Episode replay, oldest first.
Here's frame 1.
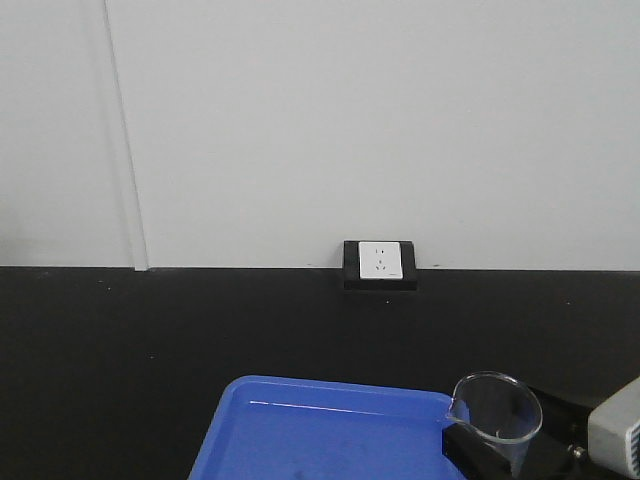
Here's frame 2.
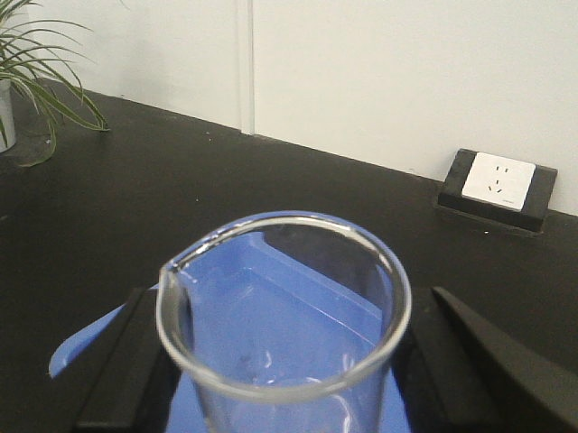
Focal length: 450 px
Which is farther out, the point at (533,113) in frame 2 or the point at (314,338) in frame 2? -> The point at (533,113) in frame 2
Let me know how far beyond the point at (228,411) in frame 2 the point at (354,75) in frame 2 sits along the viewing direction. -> 70.1 centimeters
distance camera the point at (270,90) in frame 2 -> 89.4 centimeters
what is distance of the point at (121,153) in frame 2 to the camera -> 84.2 centimeters
